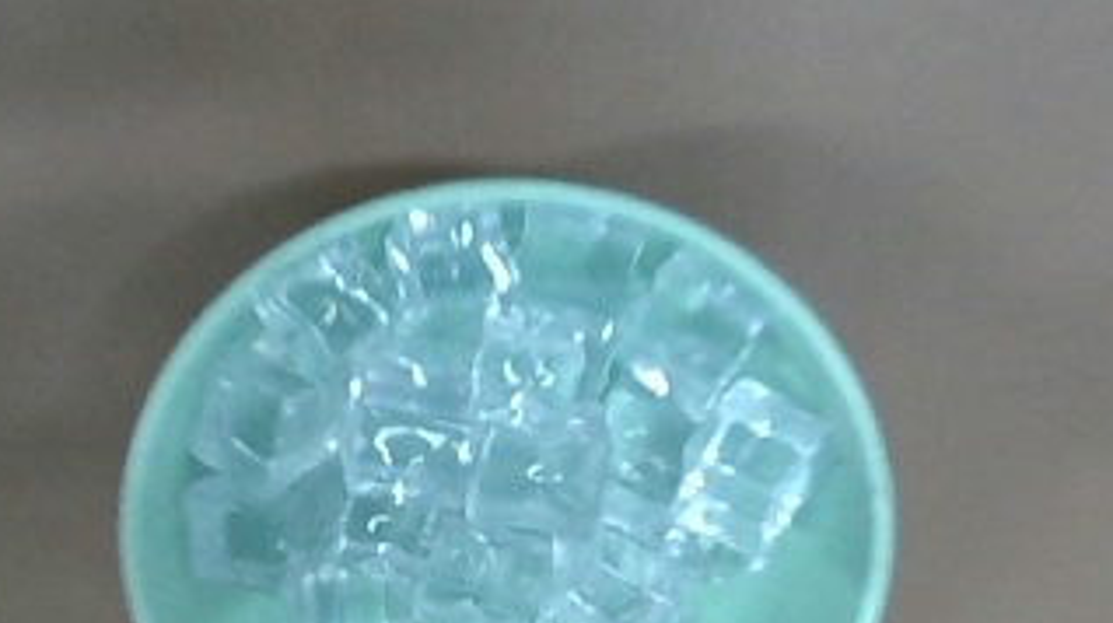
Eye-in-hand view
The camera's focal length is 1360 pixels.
Operator: Swinging the camera right or left would put the ice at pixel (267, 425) closer to the centre of view. Which is it? Format: JSON
Robot: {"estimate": "left"}
Operator: For the ice to come late in a sideways sweep across the picture, which side should the sweep start on, left or right? Format: JSON
Robot: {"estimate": "right"}
